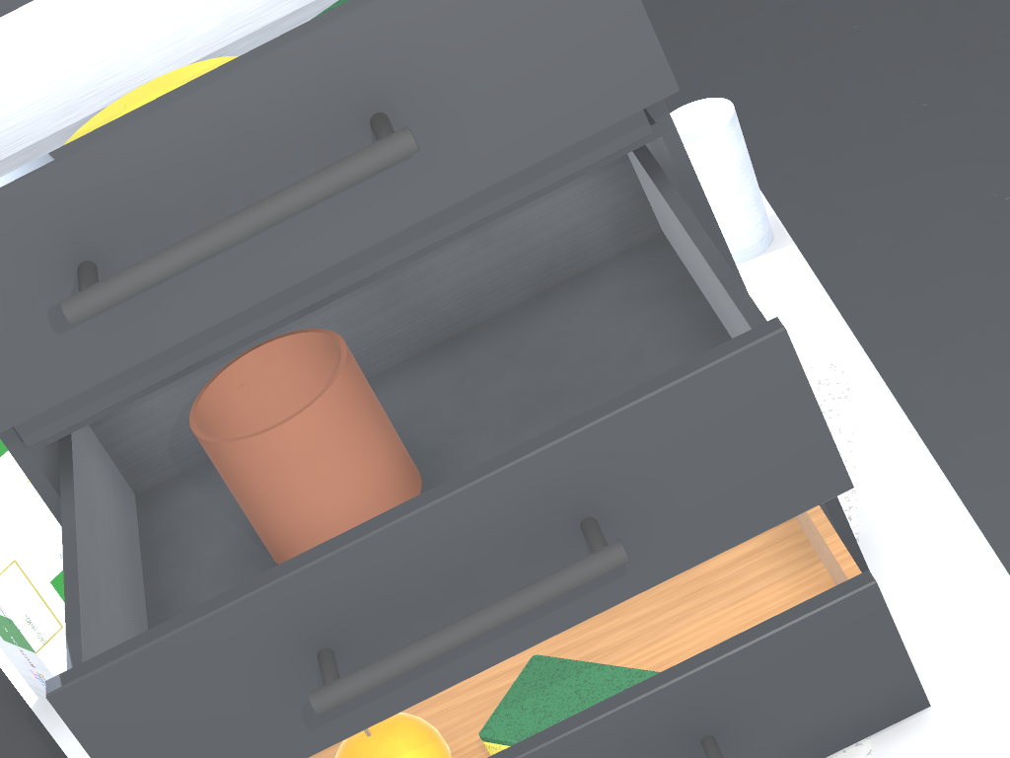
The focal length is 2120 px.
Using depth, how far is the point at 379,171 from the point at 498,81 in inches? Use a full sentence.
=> The point at 379,171 and the point at 498,81 are 2.6 in apart.
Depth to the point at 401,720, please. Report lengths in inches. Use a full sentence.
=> The photo places the point at 401,720 at a depth of 48.2 in.
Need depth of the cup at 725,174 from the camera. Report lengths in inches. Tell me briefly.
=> The cup at 725,174 sits 61.3 in from the camera.
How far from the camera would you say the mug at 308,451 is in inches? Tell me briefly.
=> The mug at 308,451 is at a depth of 41.6 in.
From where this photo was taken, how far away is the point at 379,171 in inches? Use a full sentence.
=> The distance between the lens and the point at 379,171 is 32.5 in.
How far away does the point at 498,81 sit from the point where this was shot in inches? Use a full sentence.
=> The point at 498,81 lies at roughly 33.6 in from the camera.
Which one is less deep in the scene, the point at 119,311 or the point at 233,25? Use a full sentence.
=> Weighing the point at 119,311 against the point at 233,25 for camera distance, the nearer is the point at 119,311.
